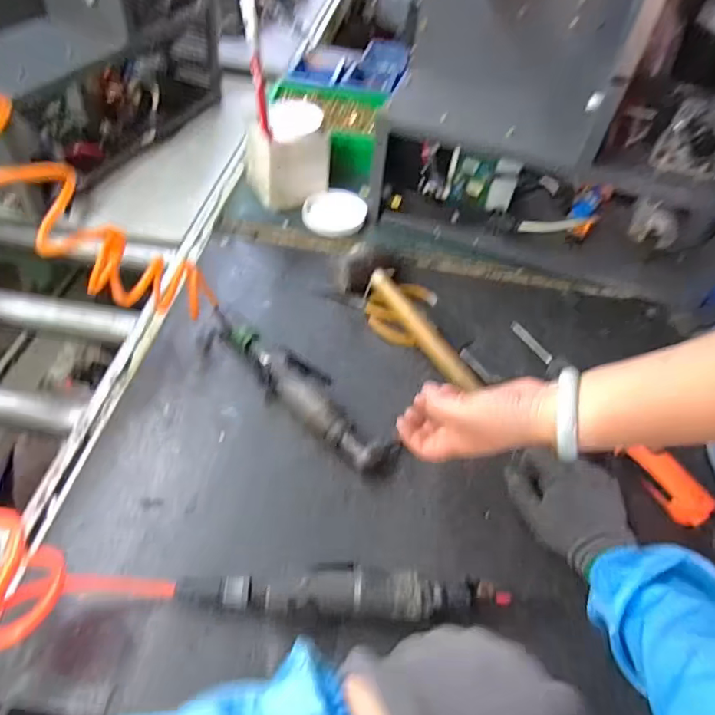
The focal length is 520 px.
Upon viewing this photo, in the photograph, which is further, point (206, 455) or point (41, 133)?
point (41, 133)

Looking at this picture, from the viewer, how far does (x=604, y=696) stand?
44.6 centimetres

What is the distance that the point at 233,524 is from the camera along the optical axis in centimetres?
51.5

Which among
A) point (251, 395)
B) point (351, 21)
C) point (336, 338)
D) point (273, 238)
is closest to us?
point (251, 395)

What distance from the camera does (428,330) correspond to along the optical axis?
65.3 cm

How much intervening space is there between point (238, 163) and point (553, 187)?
54.4cm

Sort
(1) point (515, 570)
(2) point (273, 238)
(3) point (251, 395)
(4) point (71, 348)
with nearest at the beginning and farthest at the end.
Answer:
1. (1) point (515, 570)
2. (3) point (251, 395)
3. (2) point (273, 238)
4. (4) point (71, 348)

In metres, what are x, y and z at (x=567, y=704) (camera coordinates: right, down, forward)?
(0.111, 0.184, 0.273)

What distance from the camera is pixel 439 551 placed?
0.516 metres

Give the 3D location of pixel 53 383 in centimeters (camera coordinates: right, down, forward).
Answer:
(-53.5, 4.7, 90.7)

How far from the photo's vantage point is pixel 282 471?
1.823 feet

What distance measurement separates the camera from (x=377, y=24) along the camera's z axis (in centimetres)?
202.4

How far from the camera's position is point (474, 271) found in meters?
0.790

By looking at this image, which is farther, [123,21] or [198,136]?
[198,136]

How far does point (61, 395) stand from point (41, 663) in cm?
58.9

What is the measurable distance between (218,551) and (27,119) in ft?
2.127

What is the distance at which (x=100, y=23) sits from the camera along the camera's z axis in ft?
2.660

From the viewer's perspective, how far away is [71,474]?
0.547 metres

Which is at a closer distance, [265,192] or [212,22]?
[265,192]

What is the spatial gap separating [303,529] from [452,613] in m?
0.161

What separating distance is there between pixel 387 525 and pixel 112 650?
26.5 centimetres

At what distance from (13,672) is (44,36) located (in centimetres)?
80.1

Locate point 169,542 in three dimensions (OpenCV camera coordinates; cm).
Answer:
(-18.0, 17.8, 49.5)
